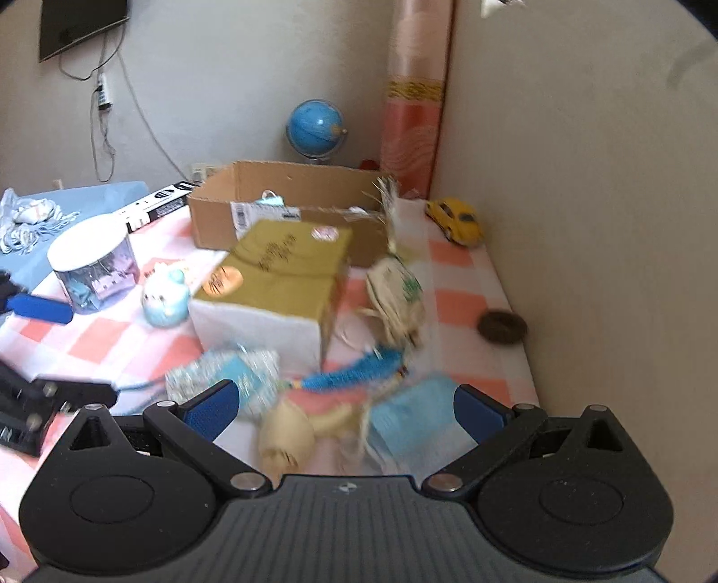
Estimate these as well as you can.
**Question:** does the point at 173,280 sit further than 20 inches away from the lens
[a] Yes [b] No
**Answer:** [b] No

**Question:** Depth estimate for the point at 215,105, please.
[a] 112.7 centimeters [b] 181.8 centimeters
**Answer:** [a] 112.7 centimeters

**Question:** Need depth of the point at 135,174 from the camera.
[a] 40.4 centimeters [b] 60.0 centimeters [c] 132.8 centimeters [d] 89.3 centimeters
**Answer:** [c] 132.8 centimeters

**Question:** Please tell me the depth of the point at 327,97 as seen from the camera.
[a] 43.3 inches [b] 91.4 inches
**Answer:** [a] 43.3 inches

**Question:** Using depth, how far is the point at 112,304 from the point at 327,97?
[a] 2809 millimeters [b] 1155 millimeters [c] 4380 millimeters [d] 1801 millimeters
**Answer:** [b] 1155 millimeters

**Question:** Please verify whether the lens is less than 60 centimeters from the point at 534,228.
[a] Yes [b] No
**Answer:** [a] Yes

